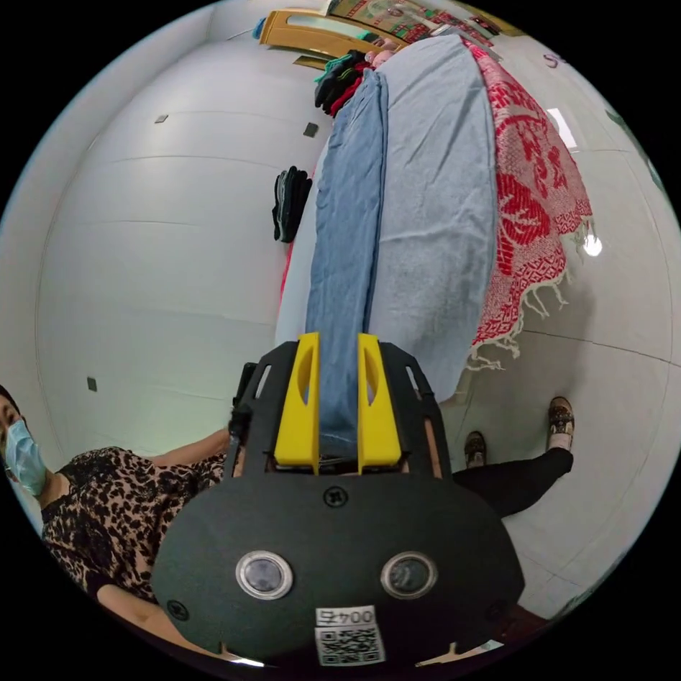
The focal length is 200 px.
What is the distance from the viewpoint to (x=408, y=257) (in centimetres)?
20.6

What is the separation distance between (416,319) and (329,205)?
43.3 cm

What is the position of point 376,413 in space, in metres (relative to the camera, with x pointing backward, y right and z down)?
(-0.073, 0.014, 0.028)

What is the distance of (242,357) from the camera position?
119.2cm

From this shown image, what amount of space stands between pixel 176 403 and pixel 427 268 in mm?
1566

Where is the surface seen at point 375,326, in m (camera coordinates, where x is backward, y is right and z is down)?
(-0.249, 0.043, -0.018)

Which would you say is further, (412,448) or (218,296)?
(218,296)

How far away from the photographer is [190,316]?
102.3cm

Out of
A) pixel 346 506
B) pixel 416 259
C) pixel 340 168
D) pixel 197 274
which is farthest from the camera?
pixel 197 274

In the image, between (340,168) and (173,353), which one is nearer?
(340,168)

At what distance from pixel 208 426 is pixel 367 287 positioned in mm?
1486

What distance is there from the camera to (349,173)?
356mm

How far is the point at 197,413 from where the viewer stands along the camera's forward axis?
112.5 centimetres

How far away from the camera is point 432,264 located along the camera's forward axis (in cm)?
17.2

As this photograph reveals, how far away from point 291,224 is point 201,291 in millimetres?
677

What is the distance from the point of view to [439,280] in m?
0.16

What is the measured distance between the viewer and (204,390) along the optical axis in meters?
1.12

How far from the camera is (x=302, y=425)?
0.07 meters

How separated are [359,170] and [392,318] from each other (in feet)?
1.04

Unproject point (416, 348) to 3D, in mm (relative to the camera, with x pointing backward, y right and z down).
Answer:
(-181, 72, 7)

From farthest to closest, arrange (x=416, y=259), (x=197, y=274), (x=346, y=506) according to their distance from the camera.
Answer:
(x=197, y=274), (x=416, y=259), (x=346, y=506)

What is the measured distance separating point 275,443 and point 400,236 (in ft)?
0.81
